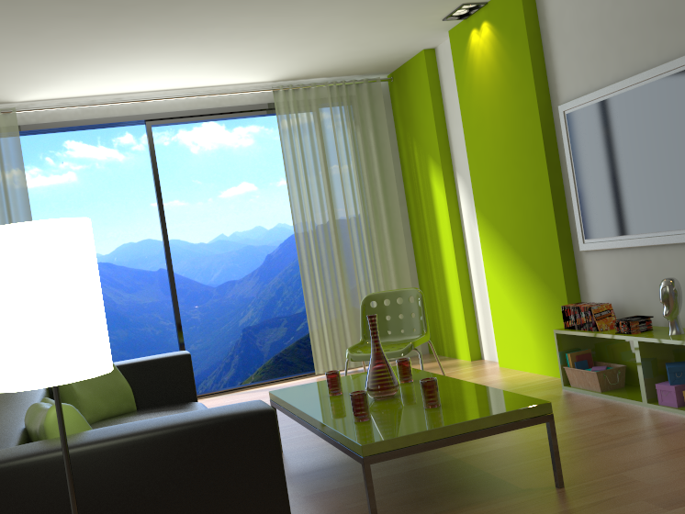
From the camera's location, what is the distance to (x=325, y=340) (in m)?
7.24

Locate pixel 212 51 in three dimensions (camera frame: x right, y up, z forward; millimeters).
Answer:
(-939, 1484, 5892)

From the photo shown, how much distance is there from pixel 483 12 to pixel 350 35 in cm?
98

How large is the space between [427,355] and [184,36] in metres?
3.67

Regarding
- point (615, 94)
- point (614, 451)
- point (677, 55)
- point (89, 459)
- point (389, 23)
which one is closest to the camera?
point (89, 459)

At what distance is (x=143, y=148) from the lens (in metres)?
13.0

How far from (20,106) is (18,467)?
16.6 ft

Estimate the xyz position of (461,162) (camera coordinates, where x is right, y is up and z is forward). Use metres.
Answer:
(0.97, 0.77, 6.64)

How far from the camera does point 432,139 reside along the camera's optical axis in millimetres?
6855

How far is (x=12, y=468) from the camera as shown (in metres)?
2.27

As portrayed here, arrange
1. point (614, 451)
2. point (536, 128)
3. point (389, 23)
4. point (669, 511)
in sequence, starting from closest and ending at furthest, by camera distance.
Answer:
point (669, 511)
point (614, 451)
point (536, 128)
point (389, 23)

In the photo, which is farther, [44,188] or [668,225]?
[44,188]

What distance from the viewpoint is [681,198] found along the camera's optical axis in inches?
165

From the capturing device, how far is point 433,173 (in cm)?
694

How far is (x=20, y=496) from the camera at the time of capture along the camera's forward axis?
2.27 m

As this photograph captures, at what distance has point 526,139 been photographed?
5.43m

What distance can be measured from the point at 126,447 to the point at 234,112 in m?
5.20

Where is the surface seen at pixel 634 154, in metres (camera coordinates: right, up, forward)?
(1.62, 0.57, 4.51)

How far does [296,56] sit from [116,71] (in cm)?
137

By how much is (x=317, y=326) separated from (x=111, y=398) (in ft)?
9.86

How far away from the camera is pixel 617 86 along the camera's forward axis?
4.56 metres

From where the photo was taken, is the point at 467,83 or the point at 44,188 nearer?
the point at 467,83

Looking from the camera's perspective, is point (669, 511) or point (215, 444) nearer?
point (215, 444)
